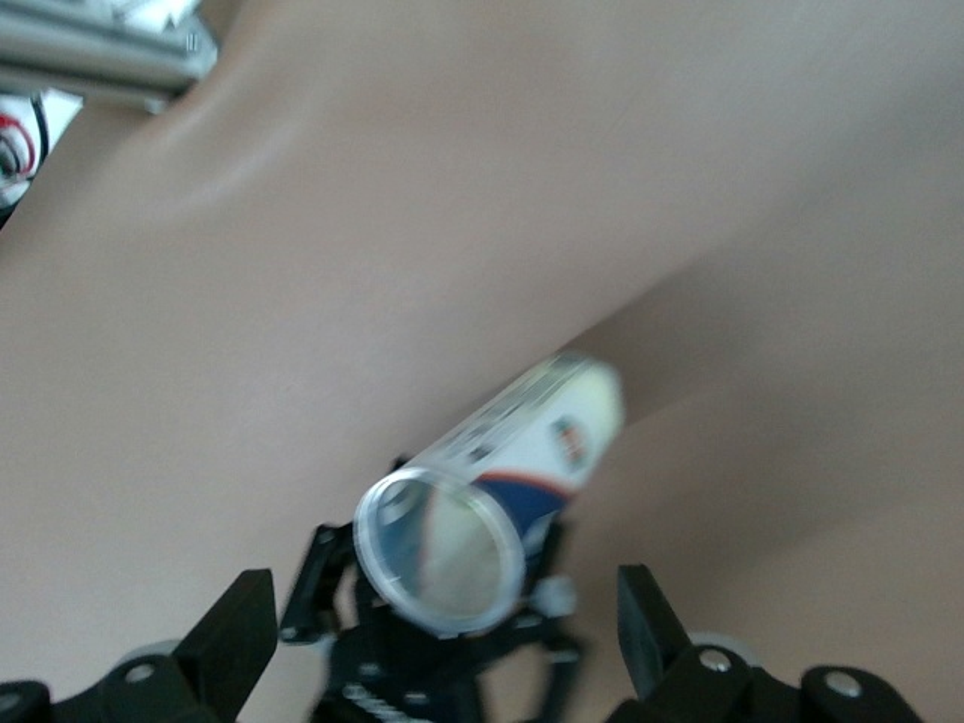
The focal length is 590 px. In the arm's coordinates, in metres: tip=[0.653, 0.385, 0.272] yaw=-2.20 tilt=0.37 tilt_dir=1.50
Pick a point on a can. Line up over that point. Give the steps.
Can: pixel (446, 564)
Spot straight below the gripper: (588, 334)
Offset right in the image ≈ -0.033 m
Offset up in the image ≈ -0.059 m
Image right, in the arm's axes = (cos(yaw), sin(yaw)) = (cos(-2.20), sin(-2.20)) = (-0.589, -0.808)
Image up, in the arm's axes = (-sin(yaw), cos(yaw)) = (0.808, -0.589)
Move = offset right × image right + offset up × image up = -0.033 × (-0.589, -0.808) + (-0.059) × (0.808, -0.589) = (-0.028, 0.061) m
New position = tip + move = (0.653, 0.385) + (-0.028, 0.061) = (0.625, 0.446) m
Distance to move = √((-0.028)² + 0.061²) = 0.067 m
Lined up already (within 0.02 m)? 0.067 ≥ 0.02, so no
